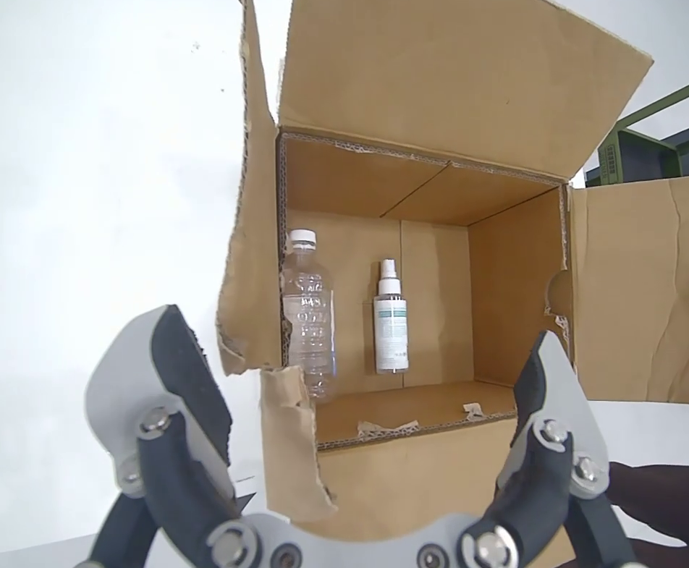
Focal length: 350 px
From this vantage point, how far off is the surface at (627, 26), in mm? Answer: Roughly 1893 millimetres
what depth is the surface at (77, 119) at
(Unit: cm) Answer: Roughly 35.9 centimetres
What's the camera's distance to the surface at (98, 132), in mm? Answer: Roughly 364 millimetres
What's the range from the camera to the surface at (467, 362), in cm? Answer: Roughly 47.7 centimetres
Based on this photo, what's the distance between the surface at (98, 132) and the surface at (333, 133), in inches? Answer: Roughly 10.1 inches
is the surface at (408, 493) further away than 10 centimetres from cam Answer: Yes
